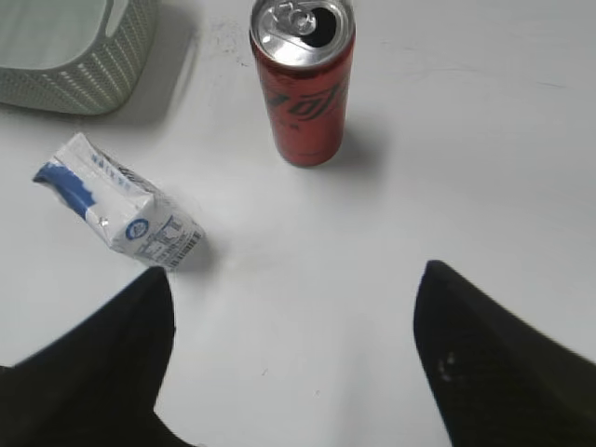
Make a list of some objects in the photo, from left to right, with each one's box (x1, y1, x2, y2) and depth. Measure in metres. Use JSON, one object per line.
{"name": "gray plastic basket", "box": [0, 0, 159, 115], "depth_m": 0.295}
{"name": "white blue carton", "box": [34, 133, 204, 269], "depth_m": 0.249}
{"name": "red soda can", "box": [250, 0, 356, 167], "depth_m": 0.230}

